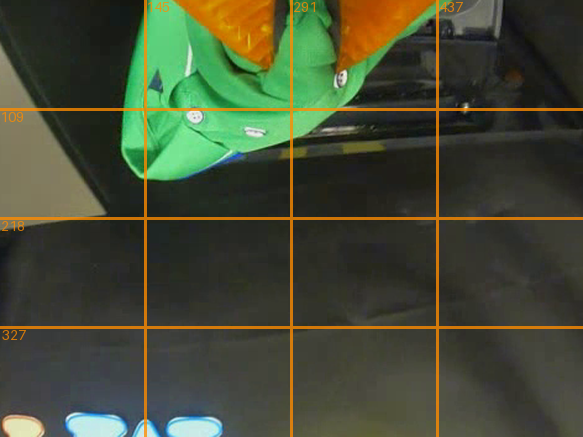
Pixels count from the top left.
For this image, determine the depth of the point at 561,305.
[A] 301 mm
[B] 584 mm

B

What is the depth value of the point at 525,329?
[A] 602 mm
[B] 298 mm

A

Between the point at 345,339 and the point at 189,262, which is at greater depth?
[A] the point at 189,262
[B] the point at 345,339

A

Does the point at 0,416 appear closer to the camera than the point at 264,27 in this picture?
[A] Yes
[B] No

B

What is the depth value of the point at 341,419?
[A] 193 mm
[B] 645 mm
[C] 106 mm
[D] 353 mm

B

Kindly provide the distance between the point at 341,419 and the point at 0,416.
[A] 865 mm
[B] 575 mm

A

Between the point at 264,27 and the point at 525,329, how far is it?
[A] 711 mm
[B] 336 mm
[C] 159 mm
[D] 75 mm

A

